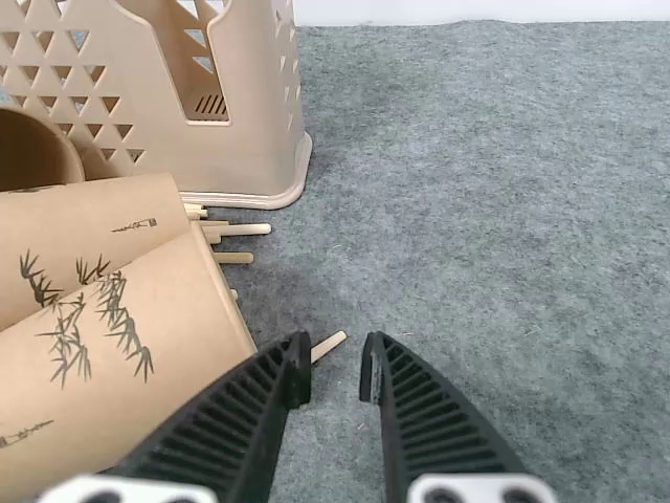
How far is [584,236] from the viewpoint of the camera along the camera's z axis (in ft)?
0.811

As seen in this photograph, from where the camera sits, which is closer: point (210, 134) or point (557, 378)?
point (557, 378)

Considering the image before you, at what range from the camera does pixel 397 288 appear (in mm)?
231

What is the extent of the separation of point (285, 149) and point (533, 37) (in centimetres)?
25.4

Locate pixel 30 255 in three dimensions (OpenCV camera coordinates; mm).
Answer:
(-109, 1, 163)

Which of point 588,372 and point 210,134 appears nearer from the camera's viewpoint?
point 588,372

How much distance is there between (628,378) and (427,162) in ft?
0.518

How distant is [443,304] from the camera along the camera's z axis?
224 millimetres

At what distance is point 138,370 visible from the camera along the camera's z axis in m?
0.140

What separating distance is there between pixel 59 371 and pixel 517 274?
195 mm

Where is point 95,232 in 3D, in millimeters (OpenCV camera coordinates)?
(-92, -7, 173)

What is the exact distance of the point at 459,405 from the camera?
0.316ft

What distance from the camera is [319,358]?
20.9cm

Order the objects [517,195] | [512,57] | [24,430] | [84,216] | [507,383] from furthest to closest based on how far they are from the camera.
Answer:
[512,57], [517,195], [507,383], [84,216], [24,430]

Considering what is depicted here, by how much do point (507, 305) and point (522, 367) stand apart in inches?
1.24

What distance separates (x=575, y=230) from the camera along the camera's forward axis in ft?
0.821

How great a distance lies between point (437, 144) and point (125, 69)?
18.2 cm

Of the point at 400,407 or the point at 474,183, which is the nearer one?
the point at 400,407

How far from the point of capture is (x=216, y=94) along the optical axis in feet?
1.047

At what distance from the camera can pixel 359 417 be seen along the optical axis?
192mm

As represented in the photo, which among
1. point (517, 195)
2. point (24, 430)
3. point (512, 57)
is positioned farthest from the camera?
point (512, 57)

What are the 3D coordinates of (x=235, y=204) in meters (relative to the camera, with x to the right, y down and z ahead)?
(-0.063, -0.027, 0.269)

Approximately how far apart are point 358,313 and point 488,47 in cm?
26.7
